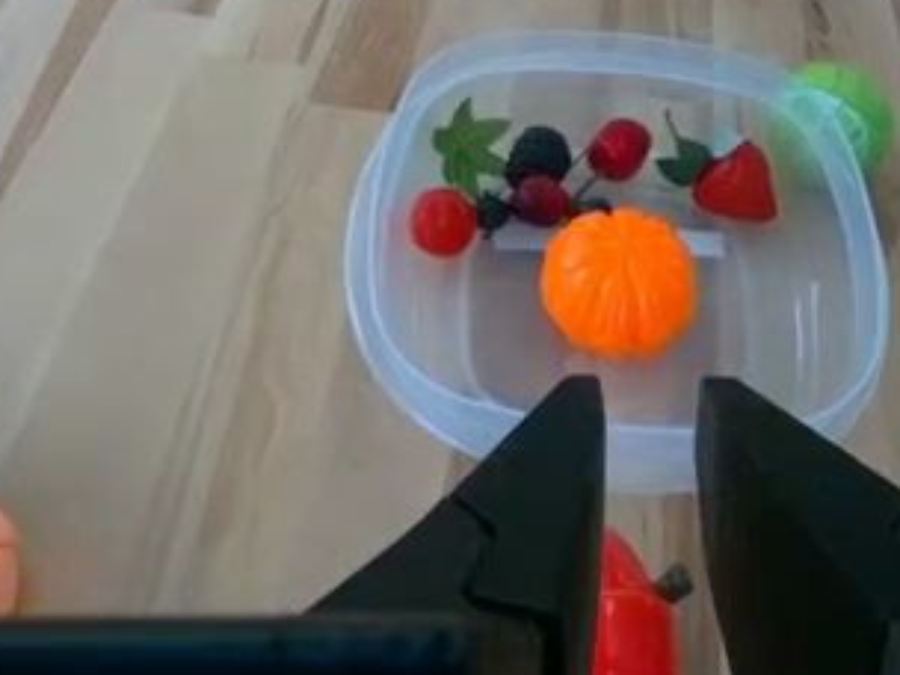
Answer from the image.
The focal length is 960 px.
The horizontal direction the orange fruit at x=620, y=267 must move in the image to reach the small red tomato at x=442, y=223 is left.
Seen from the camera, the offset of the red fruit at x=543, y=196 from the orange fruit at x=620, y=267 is 3 cm left, 3 cm up and 4 cm forward.
